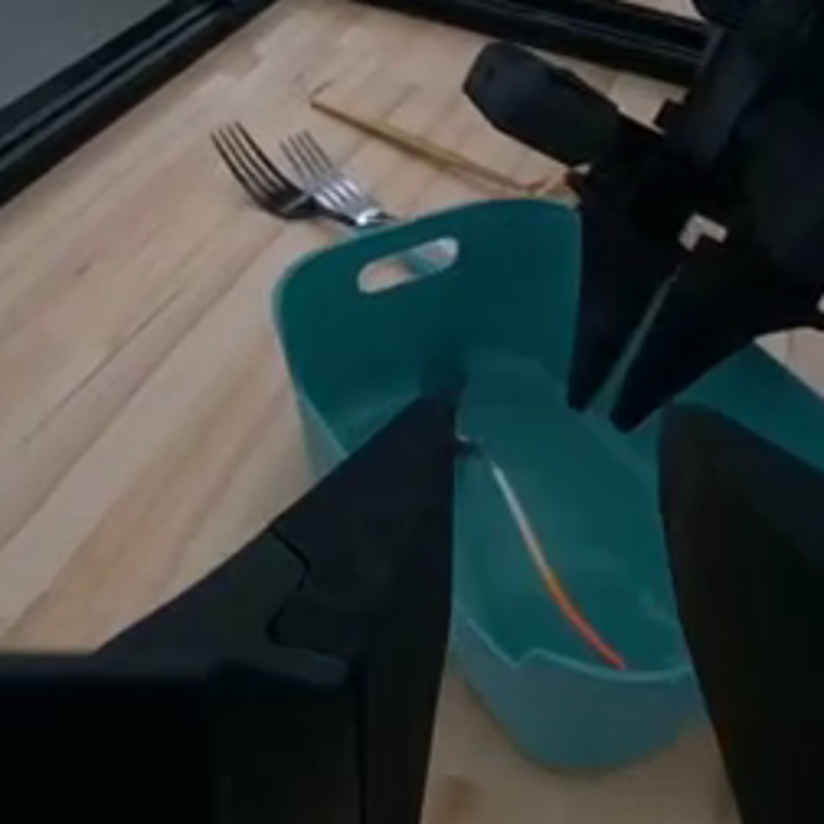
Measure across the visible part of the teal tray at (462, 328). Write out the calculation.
Actual span ≈ 21.1 cm
Opposite edges: (397, 227), (615, 763)
Span in the image = √((615 − 397)² + (763 − 227)²) = 579 px
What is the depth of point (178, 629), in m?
0.061
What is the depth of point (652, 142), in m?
0.324
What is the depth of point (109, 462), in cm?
40.7
